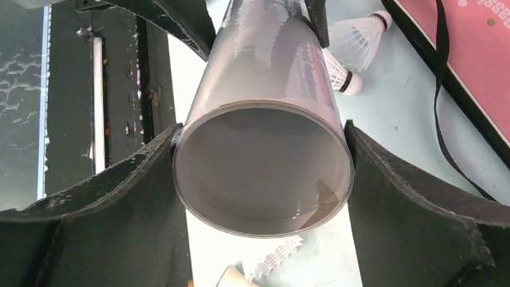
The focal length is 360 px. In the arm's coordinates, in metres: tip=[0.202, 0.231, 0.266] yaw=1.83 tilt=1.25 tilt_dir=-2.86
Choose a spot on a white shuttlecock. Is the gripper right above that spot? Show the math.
White shuttlecock: pixel (354, 34)
Where the gripper would land: (264, 133)
Error right in the image ≈ 0.085 m
Error up in the image ≈ 0.169 m
Image right, in the arm's axes = (cos(yaw), sin(yaw)) = (cos(1.83), sin(1.83)) = (-0.256, 0.967)
Image up, in the arm's axes = (-sin(yaw), cos(yaw)) = (-0.967, -0.256)
Move = error right × image right + error up × image up = 0.085 × (-0.256, 0.967) + 0.169 × (-0.967, -0.256) = (-0.185, 0.039) m
Target = tip + move = (0.202, 0.231) + (-0.185, 0.039) = (0.017, 0.270) m
Length of the move = √((-0.185)² + 0.039²) = 0.189 m
Lined up (within 0.02 m)? 0.189 ≥ 0.02, so no
